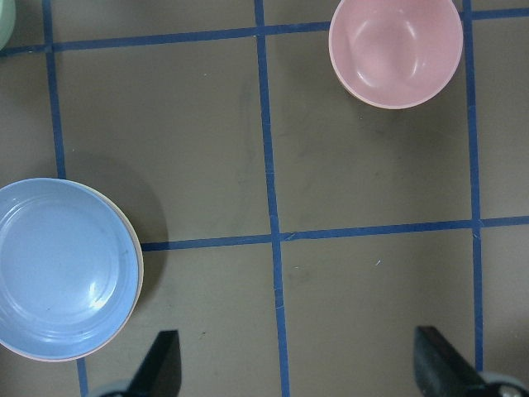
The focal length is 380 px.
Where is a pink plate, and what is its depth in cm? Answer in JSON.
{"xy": [395, 50], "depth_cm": 43.3}
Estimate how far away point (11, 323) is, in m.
0.44
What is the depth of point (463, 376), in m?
0.11
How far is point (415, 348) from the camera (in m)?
0.14
